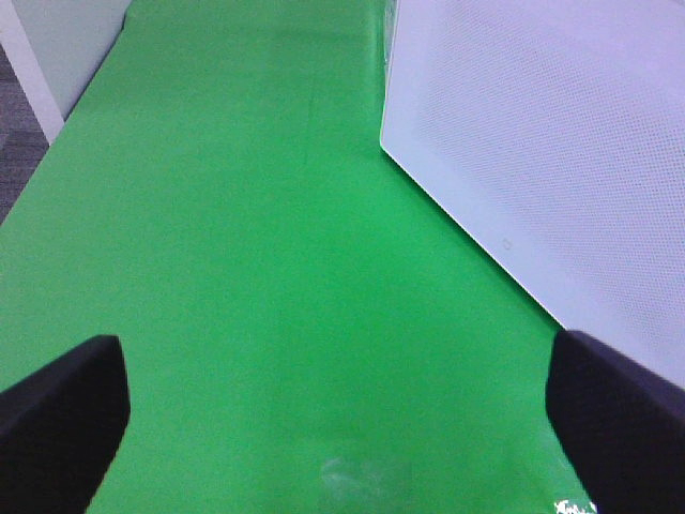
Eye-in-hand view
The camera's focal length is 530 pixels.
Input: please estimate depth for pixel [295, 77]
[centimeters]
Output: approx. 63.2cm
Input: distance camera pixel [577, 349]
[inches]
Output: approx. 4.3in
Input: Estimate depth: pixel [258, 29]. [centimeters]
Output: approx. 70.3cm
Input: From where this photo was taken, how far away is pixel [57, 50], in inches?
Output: approx. 22.0in
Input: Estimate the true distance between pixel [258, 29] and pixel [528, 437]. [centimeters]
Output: approx. 58.4cm
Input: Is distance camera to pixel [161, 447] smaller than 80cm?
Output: yes
